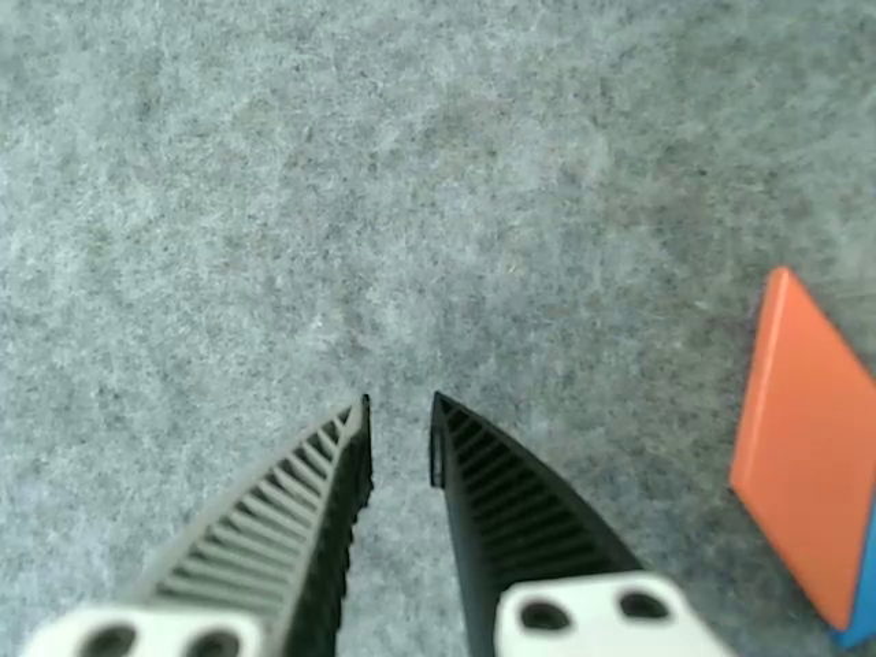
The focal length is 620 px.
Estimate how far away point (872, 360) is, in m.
0.14
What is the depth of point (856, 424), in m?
0.13
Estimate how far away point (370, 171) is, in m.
0.16
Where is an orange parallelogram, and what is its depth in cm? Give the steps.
Pixel: (808, 479)
Edges: (802, 285), (802, 589)
Size in pixels = 589 - 285 = 304 px
Real size ≈ 6.4 cm
Distance from the camera = focal length · real size / size in pixels = 620 · 6.4 / 304 = 13.1 cm
